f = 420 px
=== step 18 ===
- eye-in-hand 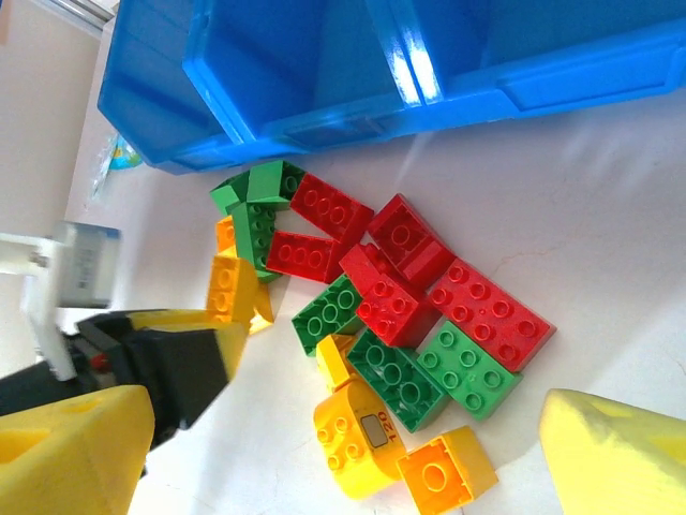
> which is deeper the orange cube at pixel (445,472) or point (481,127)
point (481,127)
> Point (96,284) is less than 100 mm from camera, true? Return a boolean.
false
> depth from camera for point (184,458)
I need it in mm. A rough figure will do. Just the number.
389
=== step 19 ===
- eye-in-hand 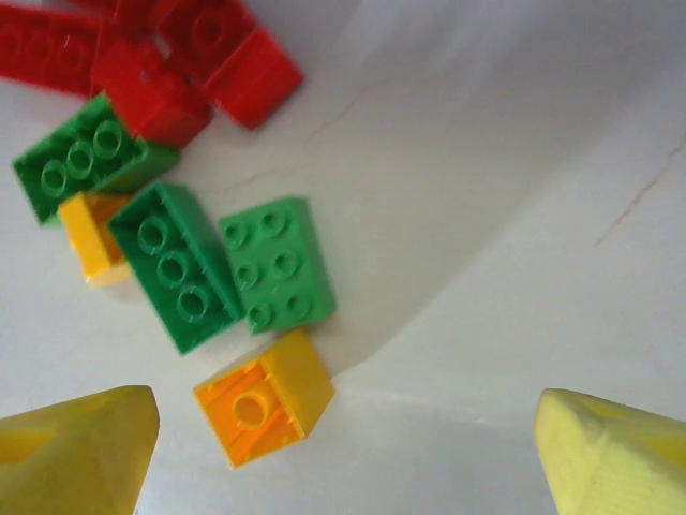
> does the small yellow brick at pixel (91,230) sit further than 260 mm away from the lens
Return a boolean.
false
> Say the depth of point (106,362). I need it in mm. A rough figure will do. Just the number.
206
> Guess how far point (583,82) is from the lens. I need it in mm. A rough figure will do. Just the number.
144
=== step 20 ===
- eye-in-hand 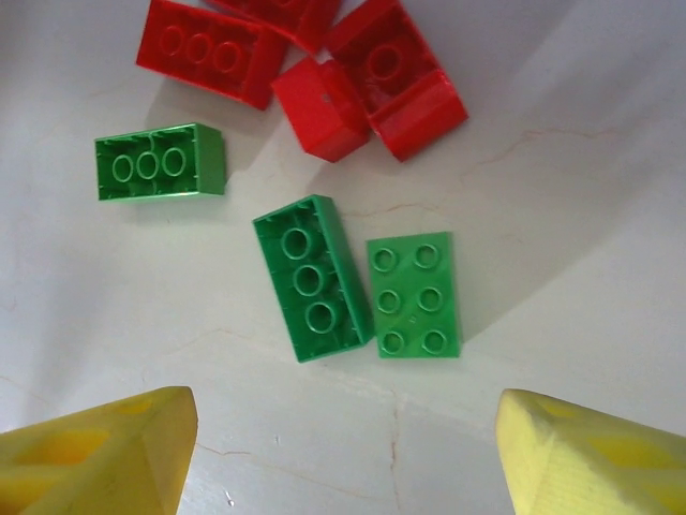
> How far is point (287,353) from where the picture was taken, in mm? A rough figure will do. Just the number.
204
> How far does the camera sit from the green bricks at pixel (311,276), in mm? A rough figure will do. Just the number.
178
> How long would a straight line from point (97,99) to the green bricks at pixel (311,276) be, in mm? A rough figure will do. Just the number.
171
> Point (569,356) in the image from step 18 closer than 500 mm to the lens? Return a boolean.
true
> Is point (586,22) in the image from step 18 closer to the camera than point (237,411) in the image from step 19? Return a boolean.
false
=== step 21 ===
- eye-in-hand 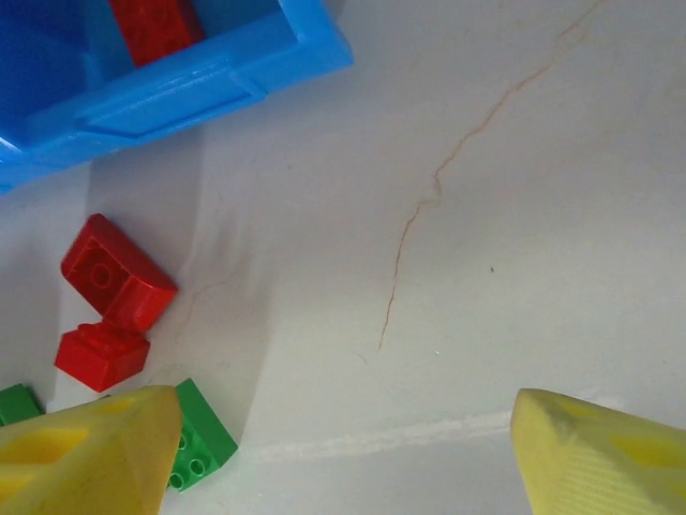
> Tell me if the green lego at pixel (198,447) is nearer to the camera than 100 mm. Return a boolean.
false
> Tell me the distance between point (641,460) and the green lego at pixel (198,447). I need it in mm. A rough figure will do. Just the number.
200
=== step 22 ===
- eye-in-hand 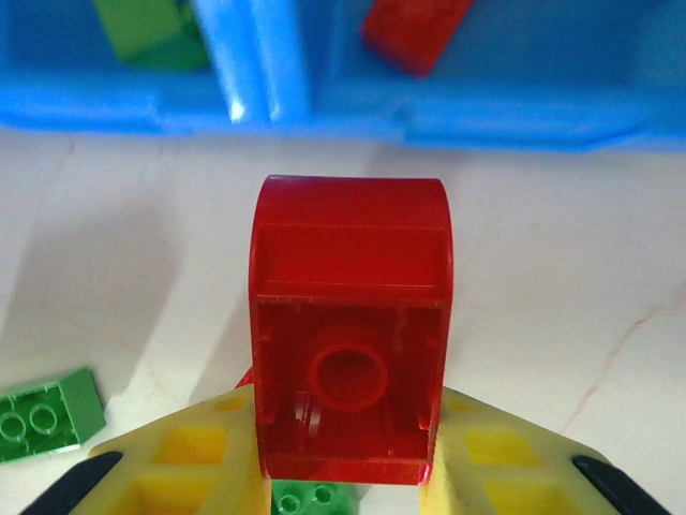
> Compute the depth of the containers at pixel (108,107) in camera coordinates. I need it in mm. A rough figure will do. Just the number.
139
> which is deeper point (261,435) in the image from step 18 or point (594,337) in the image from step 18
point (261,435) in the image from step 18
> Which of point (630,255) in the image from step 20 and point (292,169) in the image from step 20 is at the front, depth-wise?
point (630,255) in the image from step 20
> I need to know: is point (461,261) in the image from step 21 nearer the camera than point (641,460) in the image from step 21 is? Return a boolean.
false
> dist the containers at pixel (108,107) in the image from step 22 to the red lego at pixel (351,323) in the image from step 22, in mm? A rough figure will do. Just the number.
121
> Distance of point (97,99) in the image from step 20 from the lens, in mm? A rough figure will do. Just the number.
237
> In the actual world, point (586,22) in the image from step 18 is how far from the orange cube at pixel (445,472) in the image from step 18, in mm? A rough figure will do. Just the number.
264
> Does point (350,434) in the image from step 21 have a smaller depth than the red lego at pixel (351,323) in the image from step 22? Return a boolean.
false
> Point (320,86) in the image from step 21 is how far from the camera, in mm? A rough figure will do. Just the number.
197
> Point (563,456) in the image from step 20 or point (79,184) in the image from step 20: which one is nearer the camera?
point (563,456) in the image from step 20
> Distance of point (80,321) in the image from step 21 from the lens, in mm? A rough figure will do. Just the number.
250
